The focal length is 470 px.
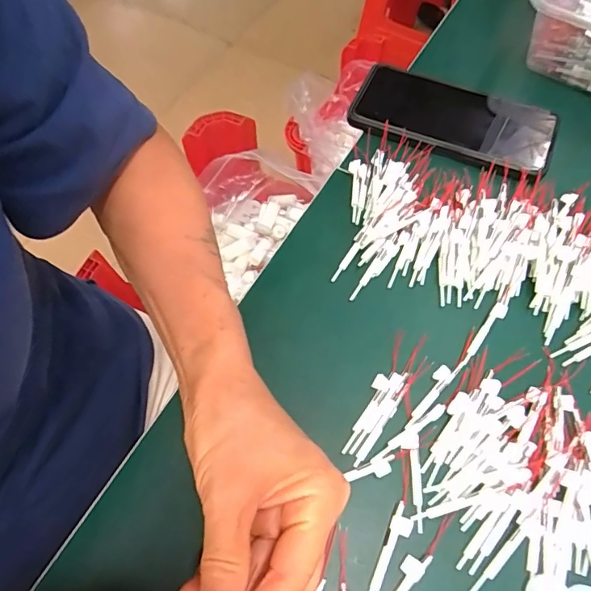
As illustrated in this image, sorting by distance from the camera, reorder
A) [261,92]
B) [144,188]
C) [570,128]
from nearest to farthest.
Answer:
[144,188], [570,128], [261,92]

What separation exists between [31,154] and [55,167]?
13mm

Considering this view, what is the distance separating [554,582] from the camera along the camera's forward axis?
0.238 metres

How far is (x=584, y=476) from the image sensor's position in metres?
0.259

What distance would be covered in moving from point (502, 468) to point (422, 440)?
0.045 meters

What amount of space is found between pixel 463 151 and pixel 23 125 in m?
0.306

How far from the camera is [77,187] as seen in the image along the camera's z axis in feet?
0.892

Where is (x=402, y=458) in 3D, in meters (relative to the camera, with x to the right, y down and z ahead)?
(0.061, 0.094, 0.267)

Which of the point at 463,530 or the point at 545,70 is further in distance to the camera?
the point at 545,70

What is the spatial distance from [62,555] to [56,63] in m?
0.263

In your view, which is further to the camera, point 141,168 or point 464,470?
point 141,168

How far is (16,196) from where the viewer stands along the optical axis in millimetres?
259

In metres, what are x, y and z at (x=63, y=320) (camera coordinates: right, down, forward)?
(-0.181, 0.020, 0.363)

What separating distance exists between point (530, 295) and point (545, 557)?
0.160 meters

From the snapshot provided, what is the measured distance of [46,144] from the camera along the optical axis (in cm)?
24.5

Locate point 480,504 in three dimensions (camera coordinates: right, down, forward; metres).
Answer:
(0.101, 0.114, 0.255)

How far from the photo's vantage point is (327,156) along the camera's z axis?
2.781 feet

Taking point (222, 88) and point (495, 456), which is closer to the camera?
point (495, 456)

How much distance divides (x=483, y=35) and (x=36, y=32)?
0.441 m

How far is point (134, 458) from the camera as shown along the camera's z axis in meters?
0.275

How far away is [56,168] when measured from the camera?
255mm

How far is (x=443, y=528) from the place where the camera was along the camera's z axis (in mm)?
253

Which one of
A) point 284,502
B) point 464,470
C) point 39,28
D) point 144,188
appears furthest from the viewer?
point 144,188
